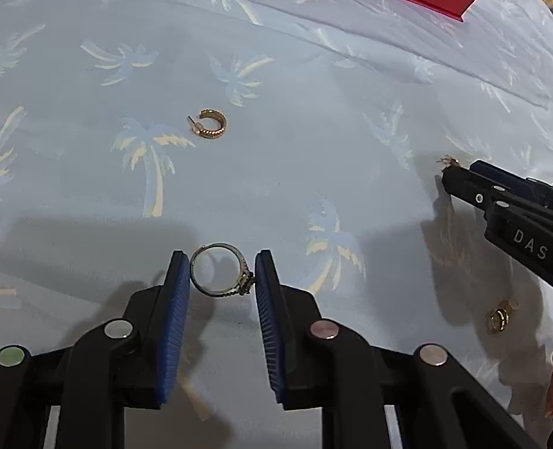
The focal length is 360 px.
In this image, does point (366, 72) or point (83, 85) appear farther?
point (366, 72)

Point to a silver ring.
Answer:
(221, 270)

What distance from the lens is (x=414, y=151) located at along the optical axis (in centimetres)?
22.7

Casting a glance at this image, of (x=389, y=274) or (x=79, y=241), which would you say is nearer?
(x=79, y=241)

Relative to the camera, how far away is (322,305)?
166mm

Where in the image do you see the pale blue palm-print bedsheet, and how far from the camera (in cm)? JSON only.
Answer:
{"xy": [44, 114], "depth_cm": 16.0}

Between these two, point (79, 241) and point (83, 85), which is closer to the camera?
point (79, 241)

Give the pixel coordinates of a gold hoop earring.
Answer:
(209, 124)

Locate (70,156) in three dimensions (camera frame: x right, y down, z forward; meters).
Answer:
(-0.102, -0.032, 0.157)

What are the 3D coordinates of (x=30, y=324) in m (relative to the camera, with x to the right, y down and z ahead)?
(-0.100, 0.047, 0.122)

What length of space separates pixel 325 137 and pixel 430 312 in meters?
0.117

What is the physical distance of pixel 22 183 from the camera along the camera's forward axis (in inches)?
5.64

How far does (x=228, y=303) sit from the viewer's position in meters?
0.154

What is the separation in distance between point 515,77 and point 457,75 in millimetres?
142

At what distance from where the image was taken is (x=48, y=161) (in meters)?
0.152

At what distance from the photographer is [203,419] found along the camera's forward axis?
13.0cm

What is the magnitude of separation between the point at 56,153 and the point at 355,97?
0.190 meters

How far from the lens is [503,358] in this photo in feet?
0.596

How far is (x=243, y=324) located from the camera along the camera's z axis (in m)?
0.152

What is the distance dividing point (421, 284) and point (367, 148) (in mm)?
87

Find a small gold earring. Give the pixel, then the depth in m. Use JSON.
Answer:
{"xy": [500, 317], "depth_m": 0.193}
